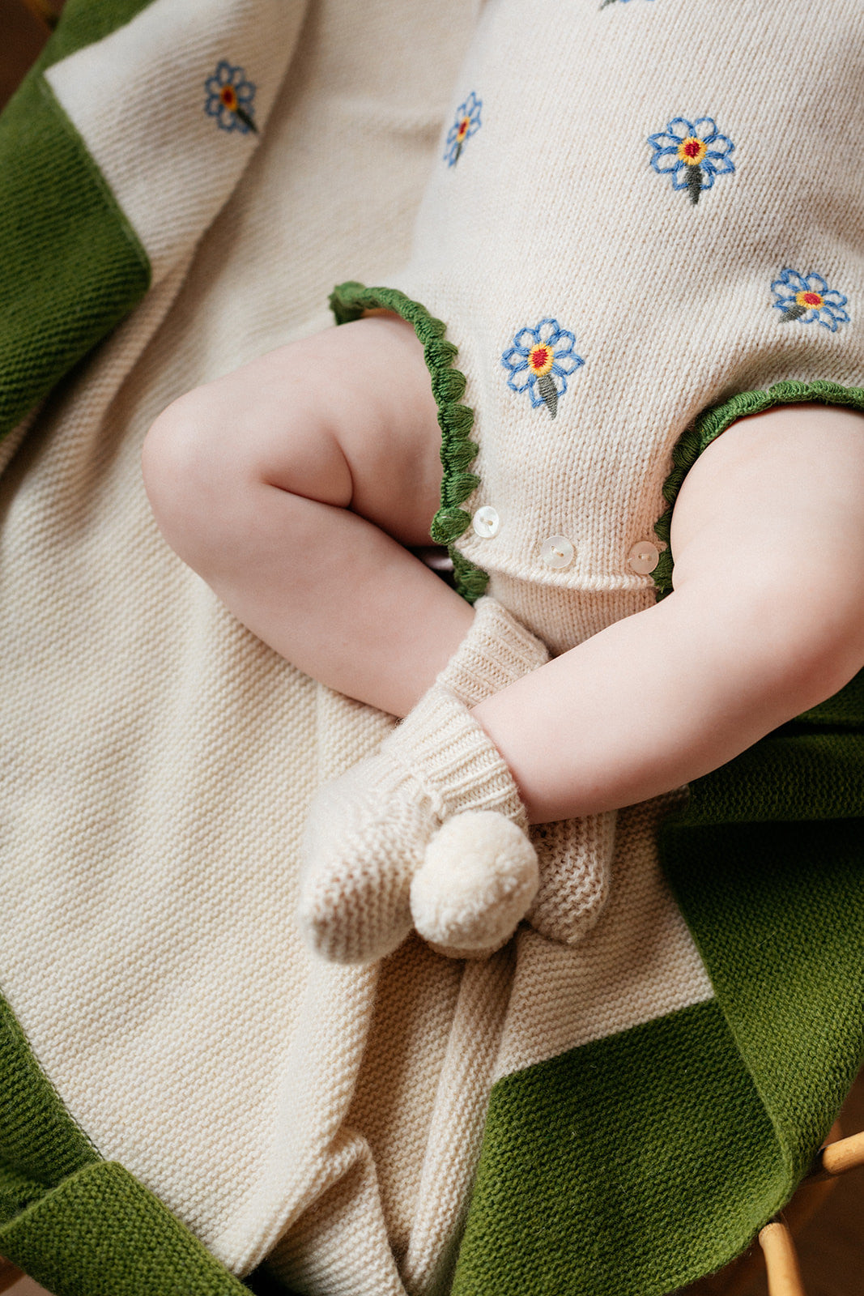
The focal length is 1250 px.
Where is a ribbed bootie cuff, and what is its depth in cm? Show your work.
Position in the image: (455, 760)
Edge pixels: (410, 712), (524, 829)
Size in pixels = sqrt((524 - 410)^2 + (829 - 712)^2) = 163 px
Physical size: about 5.9 cm
Depth = focal length * physical size / size in pixels = 1250 * 5.9 / 163 = 45.2 cm
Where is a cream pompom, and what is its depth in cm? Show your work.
Position in the image: (474, 884)
Edge pixels: (444, 952), (503, 816)
Size in pixels = sqrt((503 - 444)^2 + (952 - 816)^2) = 148 px
Physical size: about 5.0 cm
Depth = focal length * physical size / size in pixels = 1250 * 5.0 / 148 = 42.2 cm
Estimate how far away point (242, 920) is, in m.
0.532
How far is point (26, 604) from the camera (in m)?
0.571
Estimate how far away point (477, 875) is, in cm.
41.6
